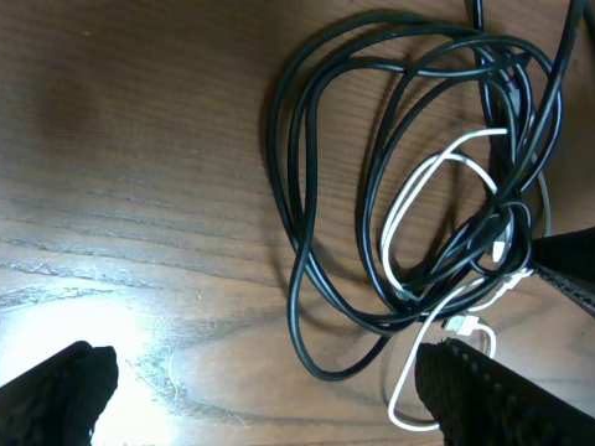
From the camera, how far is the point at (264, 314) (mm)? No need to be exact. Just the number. 198
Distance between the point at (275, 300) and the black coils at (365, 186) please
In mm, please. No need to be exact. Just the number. 74
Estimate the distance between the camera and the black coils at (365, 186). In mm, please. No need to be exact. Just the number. 211
